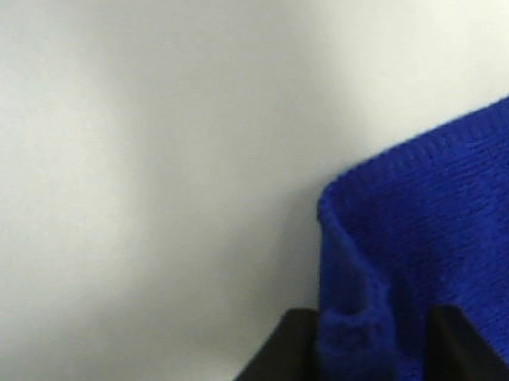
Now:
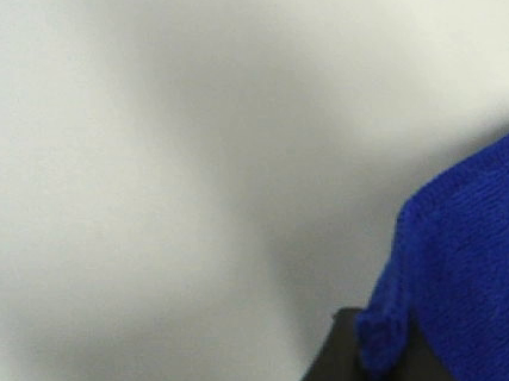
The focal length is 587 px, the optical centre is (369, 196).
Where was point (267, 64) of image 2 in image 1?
out of view
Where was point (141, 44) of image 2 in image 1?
out of view
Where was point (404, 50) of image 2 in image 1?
out of view
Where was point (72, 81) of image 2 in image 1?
out of view
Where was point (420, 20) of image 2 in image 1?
out of view
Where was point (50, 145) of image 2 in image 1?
out of view
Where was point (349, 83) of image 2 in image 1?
out of view
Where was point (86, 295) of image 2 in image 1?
out of view
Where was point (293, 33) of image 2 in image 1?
out of view
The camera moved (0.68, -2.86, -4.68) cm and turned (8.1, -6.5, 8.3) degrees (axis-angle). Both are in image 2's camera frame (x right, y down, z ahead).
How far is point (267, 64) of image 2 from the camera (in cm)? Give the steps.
Same point in image 1: out of view, so can't triangulate
Depth by eye ≈ 17.8 cm
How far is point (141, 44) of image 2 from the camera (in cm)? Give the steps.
Same point in image 1: out of view, so can't triangulate
Depth by eye ≈ 17.2 cm
